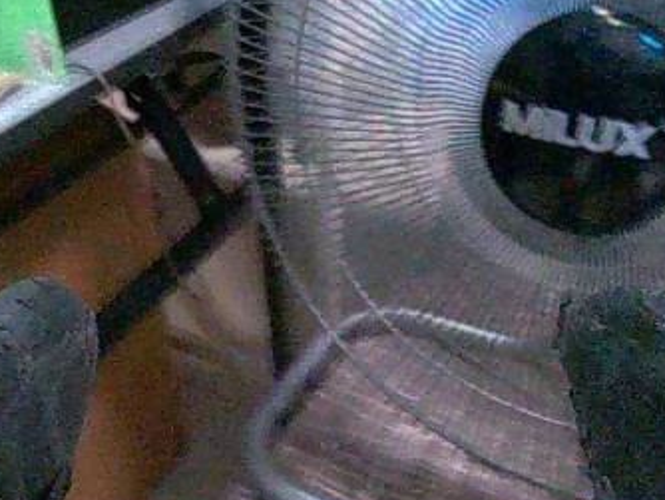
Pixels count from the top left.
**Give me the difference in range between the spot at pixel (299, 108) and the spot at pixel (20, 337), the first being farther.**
336 millimetres

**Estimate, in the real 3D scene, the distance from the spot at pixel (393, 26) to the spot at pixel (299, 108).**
79 millimetres

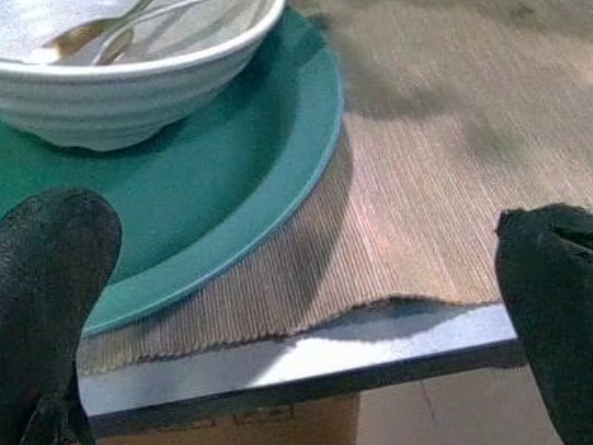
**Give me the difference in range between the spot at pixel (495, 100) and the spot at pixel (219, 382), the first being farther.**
85 millimetres

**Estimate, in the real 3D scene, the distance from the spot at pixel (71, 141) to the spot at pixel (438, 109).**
161 millimetres

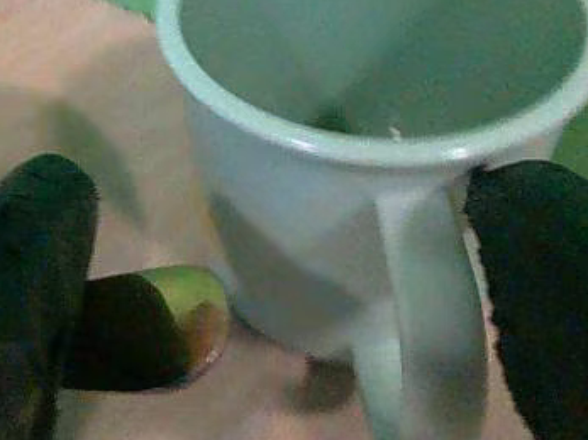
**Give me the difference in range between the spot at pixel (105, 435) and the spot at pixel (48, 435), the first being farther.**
86 millimetres

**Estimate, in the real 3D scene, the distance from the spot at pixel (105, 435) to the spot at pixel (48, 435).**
91 millimetres

